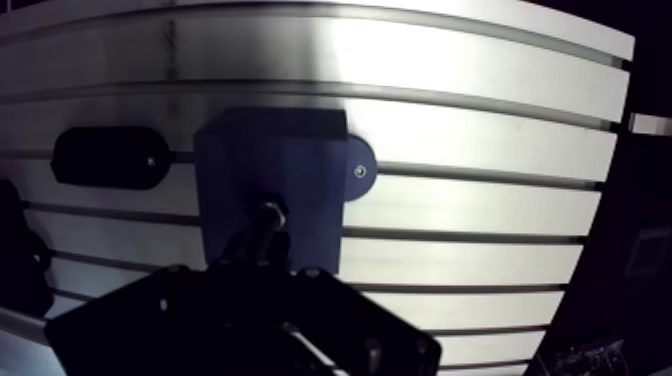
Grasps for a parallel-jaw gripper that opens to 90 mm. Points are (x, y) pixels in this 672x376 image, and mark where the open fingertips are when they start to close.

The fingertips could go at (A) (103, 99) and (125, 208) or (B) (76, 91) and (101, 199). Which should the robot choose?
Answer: A

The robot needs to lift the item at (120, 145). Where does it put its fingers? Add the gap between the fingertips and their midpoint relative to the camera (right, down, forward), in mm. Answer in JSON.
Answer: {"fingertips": [[105, 114], [115, 196]], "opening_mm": 64, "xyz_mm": [-164, -31, 248]}

